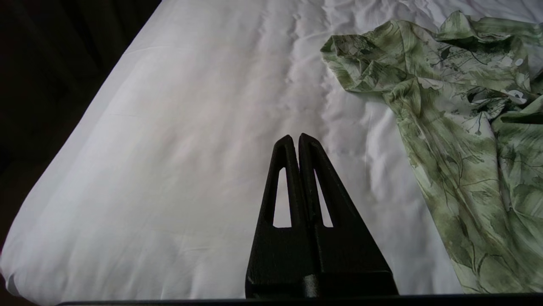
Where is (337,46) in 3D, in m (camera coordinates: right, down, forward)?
(0.117, -0.196, 0.489)

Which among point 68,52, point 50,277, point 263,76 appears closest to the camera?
point 50,277

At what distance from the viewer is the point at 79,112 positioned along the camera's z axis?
1.289 metres

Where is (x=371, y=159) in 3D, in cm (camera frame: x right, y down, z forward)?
(13.6, 0.3, 37.3)

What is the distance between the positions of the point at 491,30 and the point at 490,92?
0.772ft

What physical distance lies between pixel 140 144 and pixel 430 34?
56.4 centimetres

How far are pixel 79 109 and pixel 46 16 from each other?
1.301 ft

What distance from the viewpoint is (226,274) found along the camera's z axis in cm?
25.7

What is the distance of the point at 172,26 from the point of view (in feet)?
1.589

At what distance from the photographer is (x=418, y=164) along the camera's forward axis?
35.8cm

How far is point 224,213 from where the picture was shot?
29.4cm

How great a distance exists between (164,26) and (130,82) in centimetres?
15.9

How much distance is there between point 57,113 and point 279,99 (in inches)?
47.07

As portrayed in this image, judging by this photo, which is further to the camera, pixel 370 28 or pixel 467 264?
pixel 370 28

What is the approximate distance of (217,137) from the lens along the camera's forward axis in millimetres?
352

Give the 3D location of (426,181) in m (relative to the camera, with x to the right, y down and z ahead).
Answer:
(0.195, 0.031, 0.345)

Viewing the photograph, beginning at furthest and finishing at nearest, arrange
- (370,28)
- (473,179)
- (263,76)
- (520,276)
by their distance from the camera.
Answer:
(370,28) → (263,76) → (473,179) → (520,276)

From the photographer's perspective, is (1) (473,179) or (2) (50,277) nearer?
(2) (50,277)

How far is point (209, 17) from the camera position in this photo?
53.3 cm

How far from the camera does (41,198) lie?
272 millimetres

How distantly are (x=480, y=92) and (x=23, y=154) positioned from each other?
1.422 metres

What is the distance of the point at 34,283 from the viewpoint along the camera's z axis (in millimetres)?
241
